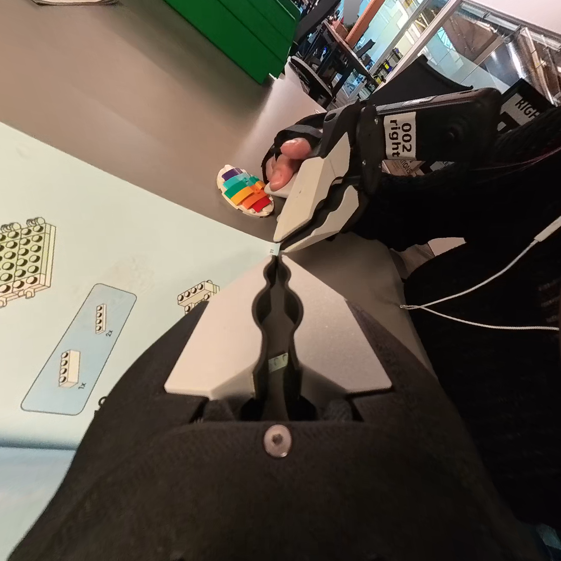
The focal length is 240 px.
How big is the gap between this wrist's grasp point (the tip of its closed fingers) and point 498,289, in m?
0.27

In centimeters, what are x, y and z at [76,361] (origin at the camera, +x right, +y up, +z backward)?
(-8.9, -3.6, -10.3)

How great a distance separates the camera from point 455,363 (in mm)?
277

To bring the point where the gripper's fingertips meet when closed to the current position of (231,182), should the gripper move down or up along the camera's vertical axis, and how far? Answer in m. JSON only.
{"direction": "up", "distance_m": 0.079}

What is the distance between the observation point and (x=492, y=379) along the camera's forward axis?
0.25 metres

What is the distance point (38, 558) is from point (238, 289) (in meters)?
0.08

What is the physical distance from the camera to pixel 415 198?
1.221 ft

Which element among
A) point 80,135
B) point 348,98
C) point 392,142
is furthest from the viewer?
point 348,98

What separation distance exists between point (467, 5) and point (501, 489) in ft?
23.89

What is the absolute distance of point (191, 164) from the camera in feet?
0.71

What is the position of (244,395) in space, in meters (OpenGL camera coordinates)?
(-0.011, -0.034, -0.070)

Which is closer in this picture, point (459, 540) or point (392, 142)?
point (459, 540)

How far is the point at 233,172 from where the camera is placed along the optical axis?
9.27 inches

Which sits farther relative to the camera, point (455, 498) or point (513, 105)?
point (513, 105)

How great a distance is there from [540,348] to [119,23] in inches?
21.78

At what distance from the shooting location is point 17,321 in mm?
99

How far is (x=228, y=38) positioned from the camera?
0.39 meters

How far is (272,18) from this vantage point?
0.36m

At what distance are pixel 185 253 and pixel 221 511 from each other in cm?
14.9

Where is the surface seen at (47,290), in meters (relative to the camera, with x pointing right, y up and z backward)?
(-0.109, -0.005, -0.110)

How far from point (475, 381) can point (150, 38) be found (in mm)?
549

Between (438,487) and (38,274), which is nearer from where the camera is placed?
(438,487)

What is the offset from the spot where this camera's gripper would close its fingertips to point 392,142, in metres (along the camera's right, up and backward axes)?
(0.103, 0.113, -0.065)

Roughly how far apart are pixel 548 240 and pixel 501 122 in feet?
2.55

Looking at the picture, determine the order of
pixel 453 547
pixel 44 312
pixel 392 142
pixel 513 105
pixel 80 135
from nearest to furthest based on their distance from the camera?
pixel 453 547 < pixel 44 312 < pixel 80 135 < pixel 392 142 < pixel 513 105

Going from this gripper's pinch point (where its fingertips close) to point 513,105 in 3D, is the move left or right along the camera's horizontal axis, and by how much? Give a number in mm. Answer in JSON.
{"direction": "right", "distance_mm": 688}

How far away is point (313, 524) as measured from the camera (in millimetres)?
40
